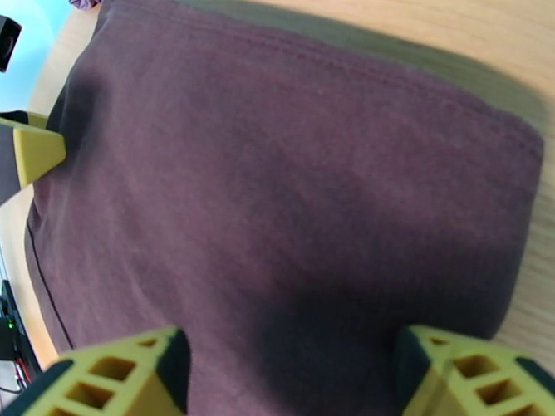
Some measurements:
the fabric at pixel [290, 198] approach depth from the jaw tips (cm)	5.4
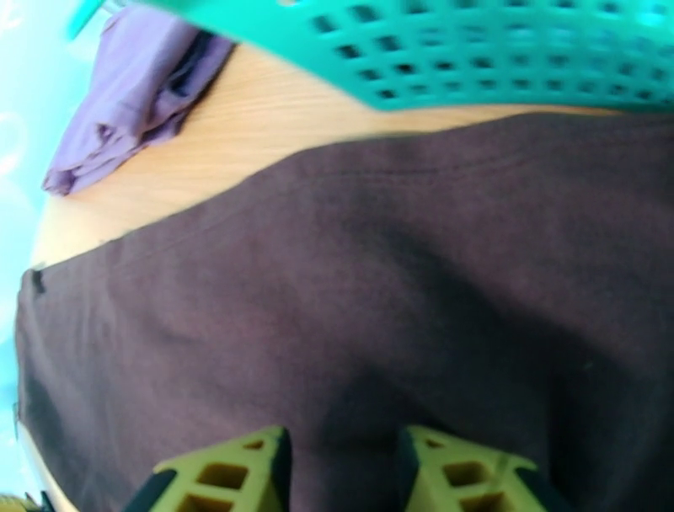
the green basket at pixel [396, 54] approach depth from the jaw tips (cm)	3.5
